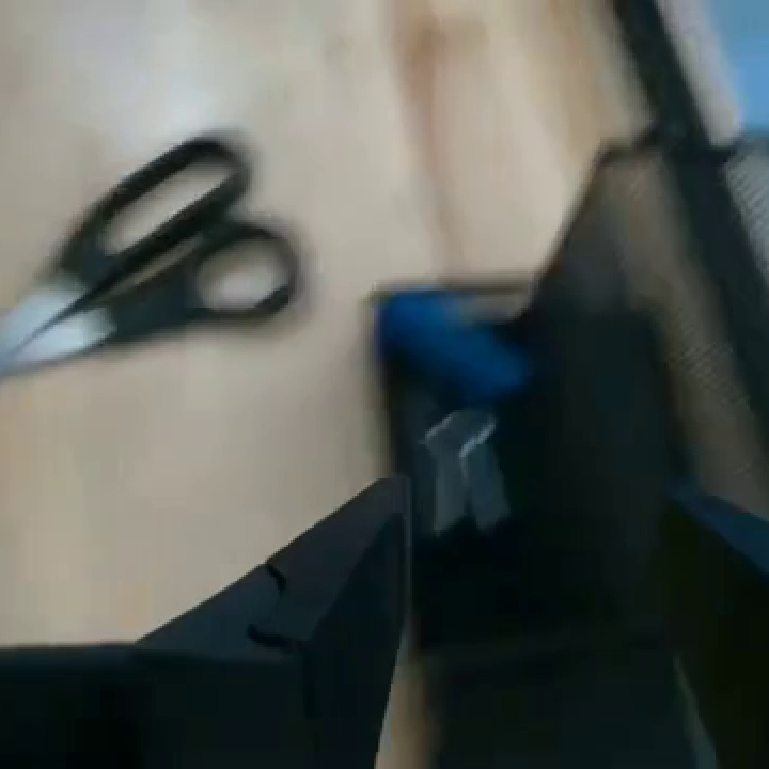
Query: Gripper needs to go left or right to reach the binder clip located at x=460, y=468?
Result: left
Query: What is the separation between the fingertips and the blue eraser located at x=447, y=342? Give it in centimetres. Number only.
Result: 10.7
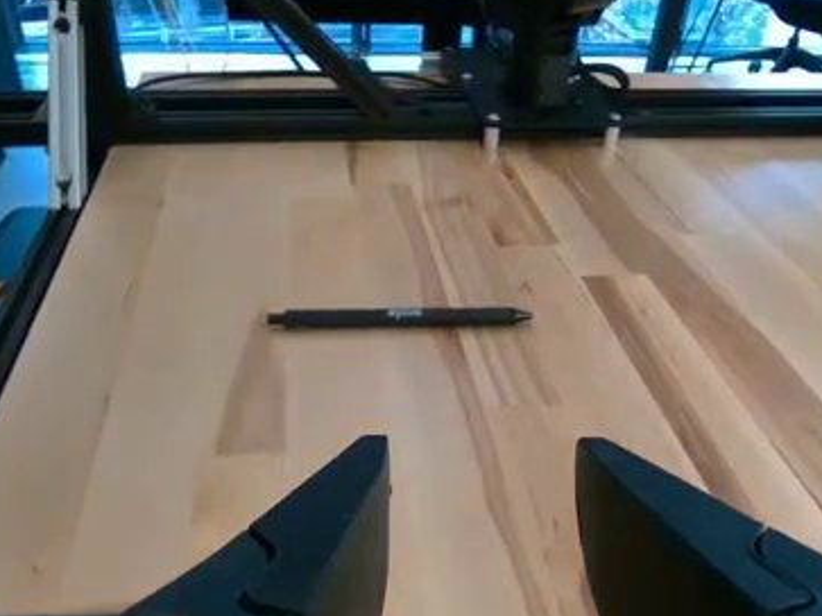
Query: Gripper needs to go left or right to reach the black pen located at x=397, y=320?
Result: left
